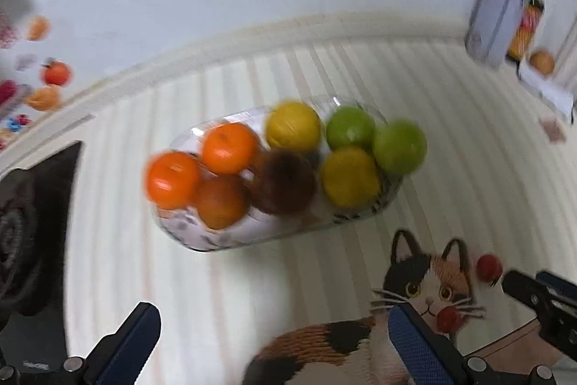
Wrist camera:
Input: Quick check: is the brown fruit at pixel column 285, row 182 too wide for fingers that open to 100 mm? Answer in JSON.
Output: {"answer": false}
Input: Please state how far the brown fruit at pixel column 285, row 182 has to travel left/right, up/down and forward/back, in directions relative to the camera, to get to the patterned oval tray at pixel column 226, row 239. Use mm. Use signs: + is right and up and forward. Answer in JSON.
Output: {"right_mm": -57, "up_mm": -50, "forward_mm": 44}
